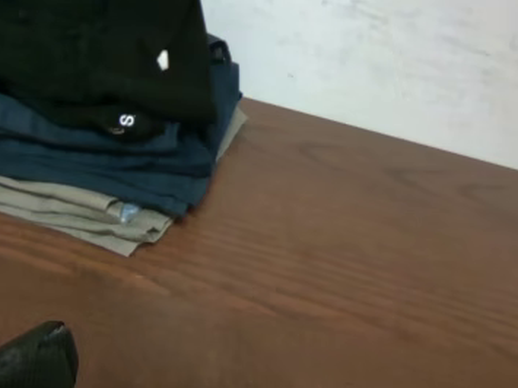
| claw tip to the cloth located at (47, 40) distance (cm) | 36 |
